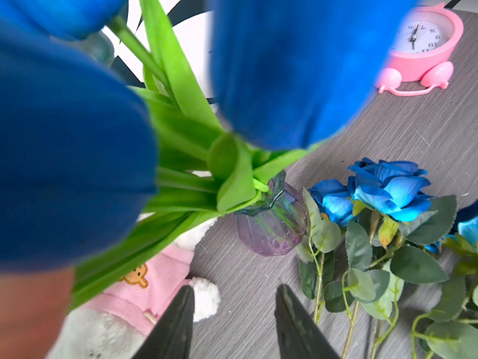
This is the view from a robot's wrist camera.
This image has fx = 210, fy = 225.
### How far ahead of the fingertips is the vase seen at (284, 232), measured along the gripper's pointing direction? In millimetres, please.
120mm

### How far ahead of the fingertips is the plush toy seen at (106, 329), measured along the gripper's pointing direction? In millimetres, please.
72mm

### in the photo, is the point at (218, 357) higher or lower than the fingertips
Lower

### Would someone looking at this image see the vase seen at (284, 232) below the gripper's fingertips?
No

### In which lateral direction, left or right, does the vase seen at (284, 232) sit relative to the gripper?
Right

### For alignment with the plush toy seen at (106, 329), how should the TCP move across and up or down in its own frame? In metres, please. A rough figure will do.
Left: 0.14m, then down: 0.15m

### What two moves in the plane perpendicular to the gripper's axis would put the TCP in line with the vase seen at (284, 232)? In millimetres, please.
Right: 60mm, then down: 66mm

